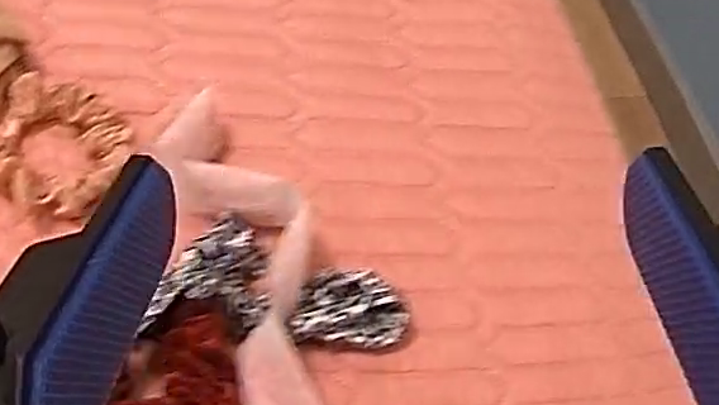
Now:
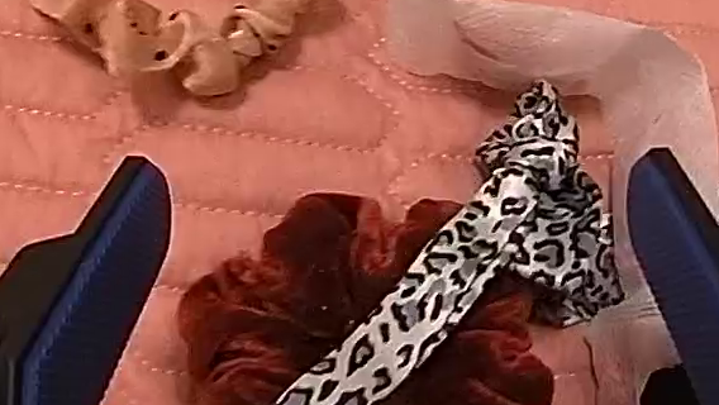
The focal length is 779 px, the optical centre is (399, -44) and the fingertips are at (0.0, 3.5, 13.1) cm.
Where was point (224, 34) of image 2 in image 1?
[76, 187]
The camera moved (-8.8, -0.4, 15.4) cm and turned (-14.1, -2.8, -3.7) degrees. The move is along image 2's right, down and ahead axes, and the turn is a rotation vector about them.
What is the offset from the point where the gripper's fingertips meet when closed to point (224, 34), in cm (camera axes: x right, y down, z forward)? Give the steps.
In image 1: (76, 187)
Lens distortion: too large to triangulate
Estimated depth ≈ 17.0 cm
Right of the camera = (x - centre x) · depth / focal length = (224 - 399) · 17.0 / 779 = -3.8 cm
Down from the camera = (y - centre y) · depth / focal length = (34 - (-44)) · 17.0 / 779 = 1.7 cm
Offset = (right, down, depth) - fingertips = (-3.8, 1.7, 17.0) - (0.0, 3.5, 13.1) = (-3.8, -1.8, 3.9) cm
Between the fingers? no
